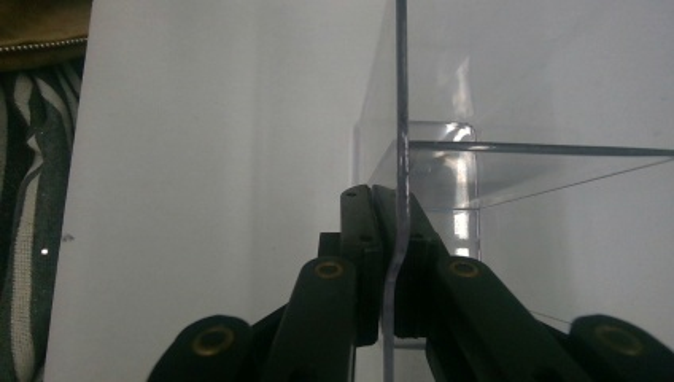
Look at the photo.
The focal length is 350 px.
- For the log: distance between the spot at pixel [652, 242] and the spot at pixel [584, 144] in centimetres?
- around 5.7 centimeters
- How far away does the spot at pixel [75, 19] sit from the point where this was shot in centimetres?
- around 18.0 centimeters
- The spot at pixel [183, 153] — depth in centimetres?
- around 16.8 centimeters
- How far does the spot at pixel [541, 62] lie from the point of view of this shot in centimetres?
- around 18.0 centimeters
